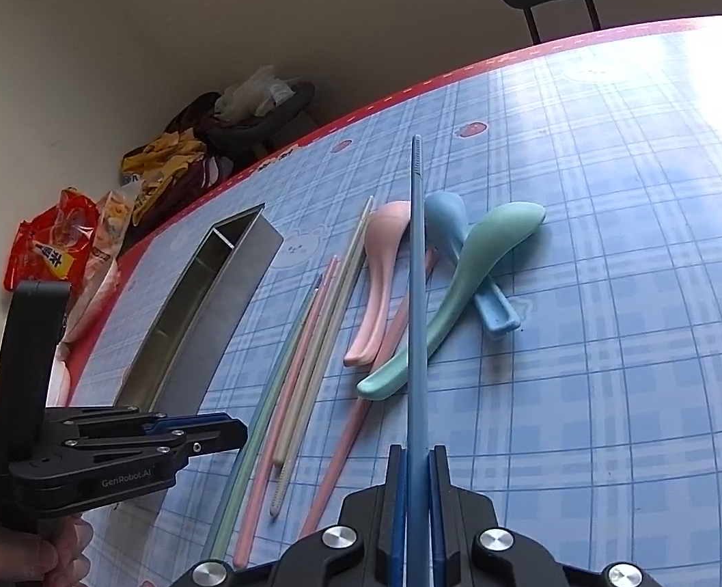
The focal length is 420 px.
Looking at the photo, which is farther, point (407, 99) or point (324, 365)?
point (407, 99)

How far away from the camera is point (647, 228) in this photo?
18.5 centimetres

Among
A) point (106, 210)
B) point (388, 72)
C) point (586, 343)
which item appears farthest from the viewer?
point (388, 72)

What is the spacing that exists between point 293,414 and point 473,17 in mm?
1138

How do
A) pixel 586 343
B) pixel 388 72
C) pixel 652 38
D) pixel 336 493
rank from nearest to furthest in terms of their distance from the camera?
pixel 586 343
pixel 336 493
pixel 652 38
pixel 388 72

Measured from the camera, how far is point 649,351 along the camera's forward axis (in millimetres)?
147

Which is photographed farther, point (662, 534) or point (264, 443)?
point (264, 443)

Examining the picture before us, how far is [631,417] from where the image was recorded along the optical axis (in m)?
0.136

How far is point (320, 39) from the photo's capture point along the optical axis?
3.580 feet

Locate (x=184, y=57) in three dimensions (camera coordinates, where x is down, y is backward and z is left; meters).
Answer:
(-0.816, -1.183, 0.617)

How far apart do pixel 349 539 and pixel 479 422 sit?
0.119 meters

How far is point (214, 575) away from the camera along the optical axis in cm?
5.9

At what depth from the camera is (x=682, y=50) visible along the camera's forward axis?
0.266 metres

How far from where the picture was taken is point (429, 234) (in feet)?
0.862

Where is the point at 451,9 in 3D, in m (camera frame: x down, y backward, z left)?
(-0.788, -0.942, -0.213)

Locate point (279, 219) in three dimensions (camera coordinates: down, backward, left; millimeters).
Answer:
(-80, -442, 88)

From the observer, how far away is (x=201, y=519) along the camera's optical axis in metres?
0.236

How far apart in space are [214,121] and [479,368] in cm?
114.4

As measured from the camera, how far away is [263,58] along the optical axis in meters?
1.166

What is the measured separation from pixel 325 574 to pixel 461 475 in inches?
4.62

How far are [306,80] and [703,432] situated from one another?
1.343 metres

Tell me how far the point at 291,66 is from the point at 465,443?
129.6 centimetres
